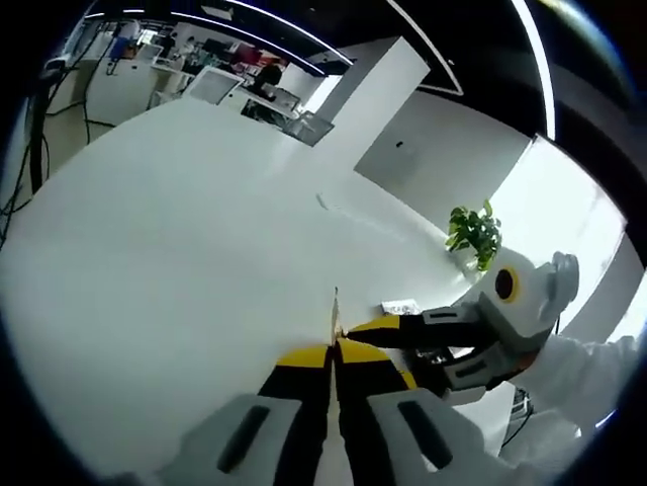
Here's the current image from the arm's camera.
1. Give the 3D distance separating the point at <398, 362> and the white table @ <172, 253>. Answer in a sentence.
distance from the point at <398, 362> to the white table @ <172, 253> is roughly 25.1 cm
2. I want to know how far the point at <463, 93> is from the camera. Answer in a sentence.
The estimated depth of the point at <463, 93> from the camera is 220.2 cm.
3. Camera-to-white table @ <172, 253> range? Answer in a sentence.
The scene depth at the white table @ <172, 253> is 14.6 cm.
